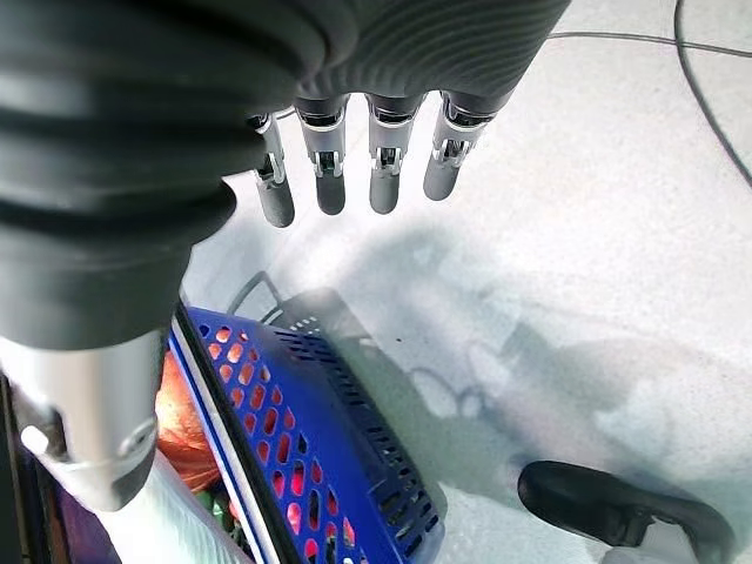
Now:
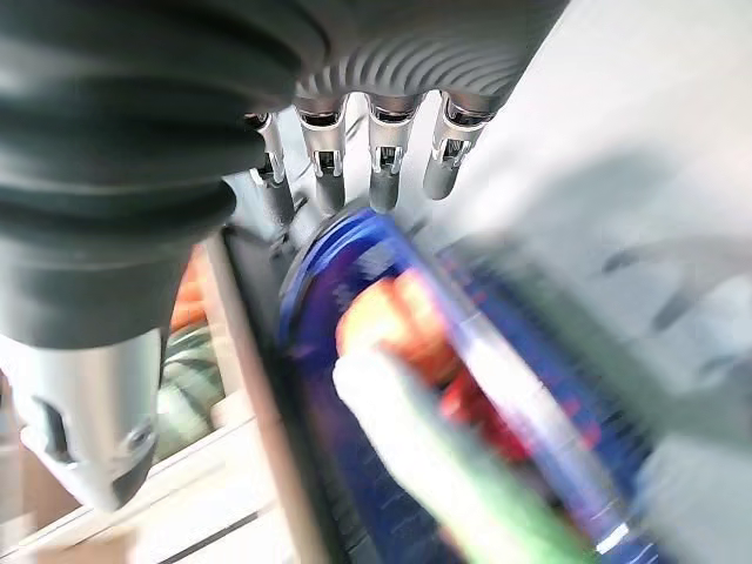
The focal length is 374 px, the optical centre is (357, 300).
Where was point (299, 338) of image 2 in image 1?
hidden
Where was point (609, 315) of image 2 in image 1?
[418, 376]
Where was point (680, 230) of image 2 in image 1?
[470, 301]
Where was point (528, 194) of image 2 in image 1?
[355, 257]
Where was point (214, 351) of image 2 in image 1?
out of view
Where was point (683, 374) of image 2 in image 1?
[475, 431]
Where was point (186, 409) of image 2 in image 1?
out of view
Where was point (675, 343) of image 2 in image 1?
[468, 402]
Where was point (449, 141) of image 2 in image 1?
on the gripper
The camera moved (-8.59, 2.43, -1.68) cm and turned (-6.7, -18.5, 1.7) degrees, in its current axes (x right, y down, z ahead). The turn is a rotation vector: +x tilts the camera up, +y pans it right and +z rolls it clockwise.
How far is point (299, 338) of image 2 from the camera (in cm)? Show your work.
Same point in image 1: hidden, so can't triangulate
Depth ≈ 59.1 cm
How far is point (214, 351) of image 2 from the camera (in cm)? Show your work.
Same point in image 1: out of view, so can't triangulate
Depth ≈ 52.5 cm
